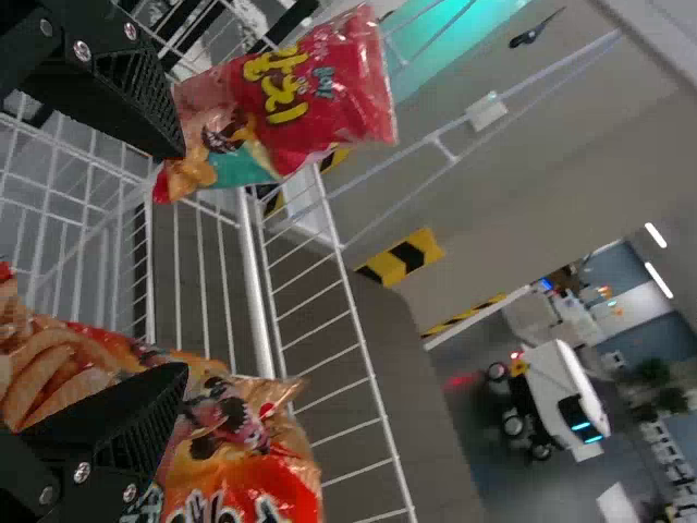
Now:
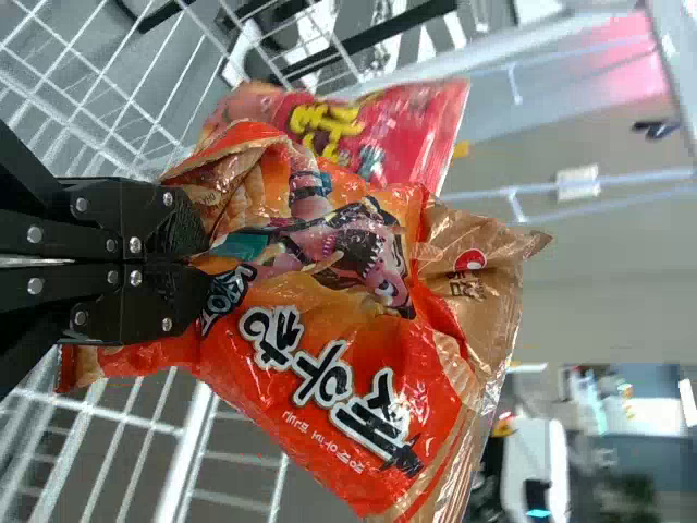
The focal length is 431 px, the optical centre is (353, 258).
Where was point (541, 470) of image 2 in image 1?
[567, 386]
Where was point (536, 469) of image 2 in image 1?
[562, 387]
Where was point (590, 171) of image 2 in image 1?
[490, 96]
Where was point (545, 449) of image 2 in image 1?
[561, 369]
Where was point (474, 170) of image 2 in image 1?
hidden
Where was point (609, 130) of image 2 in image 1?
[493, 57]
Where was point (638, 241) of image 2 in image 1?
[557, 136]
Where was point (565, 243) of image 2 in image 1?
[499, 164]
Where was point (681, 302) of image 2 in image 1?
[613, 174]
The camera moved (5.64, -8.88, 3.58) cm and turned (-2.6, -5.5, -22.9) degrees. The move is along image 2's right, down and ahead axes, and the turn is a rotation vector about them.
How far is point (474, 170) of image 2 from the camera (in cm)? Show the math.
In image 1: hidden, so can't triangulate
Depth by eye ≈ 168.2 cm
